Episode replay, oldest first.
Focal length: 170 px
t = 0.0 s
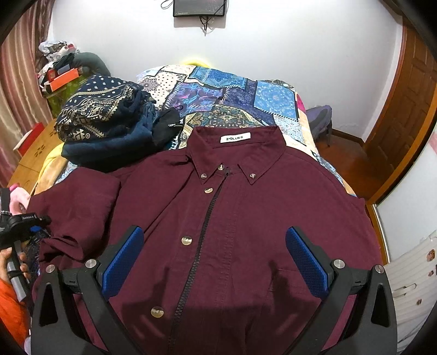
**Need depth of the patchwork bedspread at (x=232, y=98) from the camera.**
About 55.5 cm

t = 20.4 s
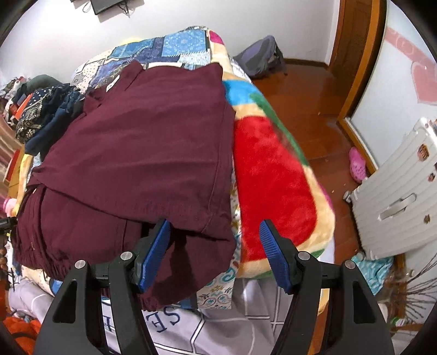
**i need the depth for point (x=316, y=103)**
About 101.6 cm

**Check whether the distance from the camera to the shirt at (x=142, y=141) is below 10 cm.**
No

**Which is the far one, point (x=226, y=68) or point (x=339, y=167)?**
Point (x=339, y=167)

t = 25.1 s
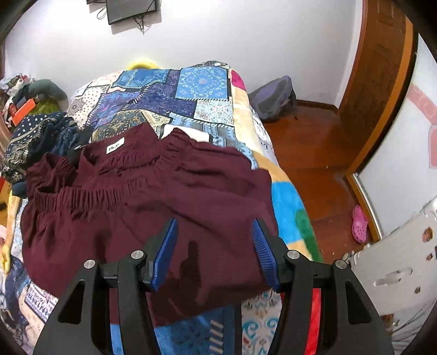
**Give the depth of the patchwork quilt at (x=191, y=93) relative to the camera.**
About 54.9 cm

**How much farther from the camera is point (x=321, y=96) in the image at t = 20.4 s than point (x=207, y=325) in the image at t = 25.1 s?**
94.0 cm

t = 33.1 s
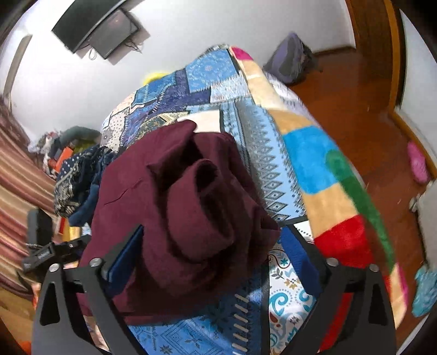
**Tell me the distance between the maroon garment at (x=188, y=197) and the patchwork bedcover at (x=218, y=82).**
About 55.1 cm

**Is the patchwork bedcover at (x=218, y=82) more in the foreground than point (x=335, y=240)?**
No

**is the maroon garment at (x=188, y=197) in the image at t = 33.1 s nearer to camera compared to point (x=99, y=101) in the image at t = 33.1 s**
Yes

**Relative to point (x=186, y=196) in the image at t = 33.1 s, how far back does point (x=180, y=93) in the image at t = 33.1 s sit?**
About 46.1 cm

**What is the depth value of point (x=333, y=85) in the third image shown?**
About 128.5 cm

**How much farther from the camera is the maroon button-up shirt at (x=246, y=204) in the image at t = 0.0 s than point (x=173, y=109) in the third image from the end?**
4.4 cm

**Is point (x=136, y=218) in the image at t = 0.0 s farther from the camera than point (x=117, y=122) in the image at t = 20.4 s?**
Yes

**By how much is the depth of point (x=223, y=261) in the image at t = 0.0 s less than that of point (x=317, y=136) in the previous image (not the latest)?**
103.5 cm

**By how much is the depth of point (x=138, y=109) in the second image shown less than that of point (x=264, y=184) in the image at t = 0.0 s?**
8.3 cm

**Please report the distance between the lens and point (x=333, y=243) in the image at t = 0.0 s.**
About 16.8 cm

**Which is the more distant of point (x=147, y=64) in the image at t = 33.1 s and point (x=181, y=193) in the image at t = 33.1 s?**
Point (x=147, y=64) in the image at t = 33.1 s

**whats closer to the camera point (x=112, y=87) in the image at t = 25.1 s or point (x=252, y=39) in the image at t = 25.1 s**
Point (x=112, y=87) in the image at t = 25.1 s

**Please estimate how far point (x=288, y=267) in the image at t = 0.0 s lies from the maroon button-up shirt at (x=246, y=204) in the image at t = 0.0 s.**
About 10.0 cm

